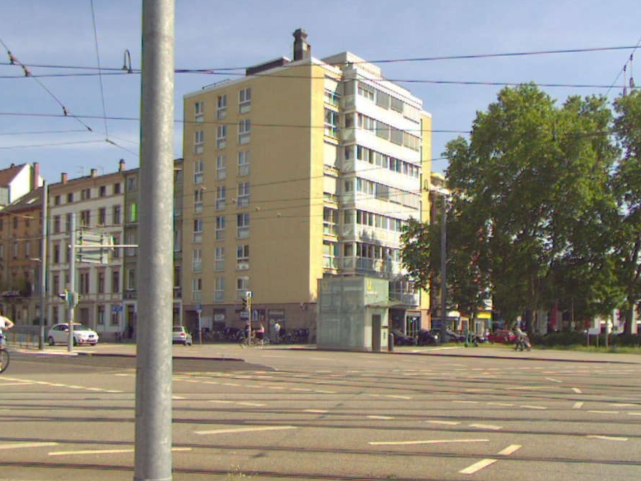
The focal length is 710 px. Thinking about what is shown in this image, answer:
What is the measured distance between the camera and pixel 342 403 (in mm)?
12055

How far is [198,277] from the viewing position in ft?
217

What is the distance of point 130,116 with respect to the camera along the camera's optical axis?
473 cm

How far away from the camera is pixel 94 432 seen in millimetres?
8520

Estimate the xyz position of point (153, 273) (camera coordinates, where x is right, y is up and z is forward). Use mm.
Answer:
(-1098, -206, 4644)

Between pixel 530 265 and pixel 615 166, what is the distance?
924 centimetres

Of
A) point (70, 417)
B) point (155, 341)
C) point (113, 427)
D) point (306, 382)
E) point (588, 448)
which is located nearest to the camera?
point (155, 341)

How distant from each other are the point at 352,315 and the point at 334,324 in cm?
132

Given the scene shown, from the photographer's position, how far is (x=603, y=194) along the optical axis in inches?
2076

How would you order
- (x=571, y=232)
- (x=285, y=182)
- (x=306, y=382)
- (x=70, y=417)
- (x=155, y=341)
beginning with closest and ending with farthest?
1. (x=155, y=341)
2. (x=70, y=417)
3. (x=306, y=382)
4. (x=571, y=232)
5. (x=285, y=182)

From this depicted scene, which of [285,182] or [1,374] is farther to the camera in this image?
[285,182]

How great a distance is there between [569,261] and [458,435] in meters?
60.8

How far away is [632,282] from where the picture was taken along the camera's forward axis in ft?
184

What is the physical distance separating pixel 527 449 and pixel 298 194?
172 ft

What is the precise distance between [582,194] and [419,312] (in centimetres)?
2573

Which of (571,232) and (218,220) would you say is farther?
(218,220)

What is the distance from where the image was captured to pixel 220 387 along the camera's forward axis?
14.6 meters

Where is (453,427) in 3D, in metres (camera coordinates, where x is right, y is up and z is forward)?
(1.77, -2.40, 9.46)

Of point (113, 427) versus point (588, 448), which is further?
point (113, 427)

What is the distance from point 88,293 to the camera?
76397 millimetres

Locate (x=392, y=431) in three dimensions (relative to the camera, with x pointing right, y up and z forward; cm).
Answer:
(90, -230, 887)

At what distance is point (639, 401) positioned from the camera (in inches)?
523

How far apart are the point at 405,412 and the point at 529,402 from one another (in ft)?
10.2
